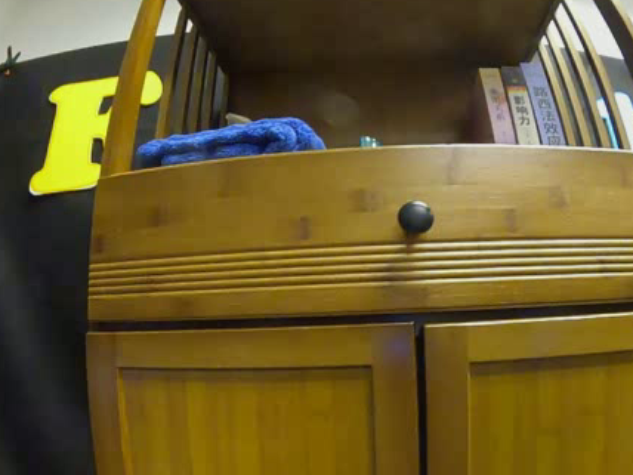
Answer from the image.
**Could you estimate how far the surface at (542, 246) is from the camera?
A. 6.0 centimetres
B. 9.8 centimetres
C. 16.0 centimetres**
B

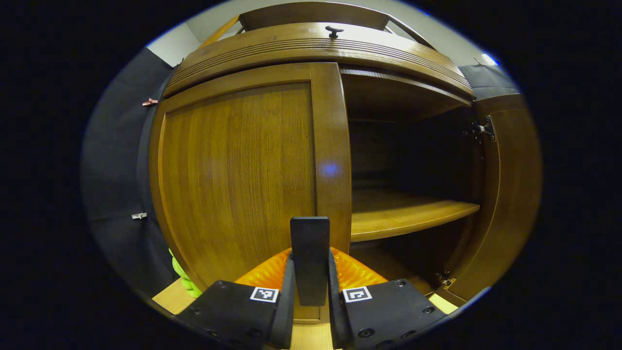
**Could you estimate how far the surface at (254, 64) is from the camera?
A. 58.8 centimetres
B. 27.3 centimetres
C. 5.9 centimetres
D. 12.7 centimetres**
D

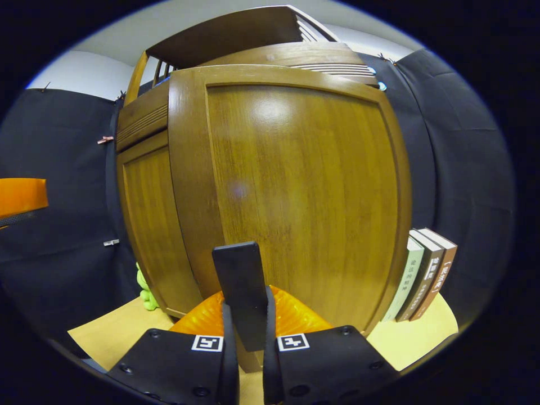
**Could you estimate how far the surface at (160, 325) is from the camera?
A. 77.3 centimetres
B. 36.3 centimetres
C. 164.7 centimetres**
B

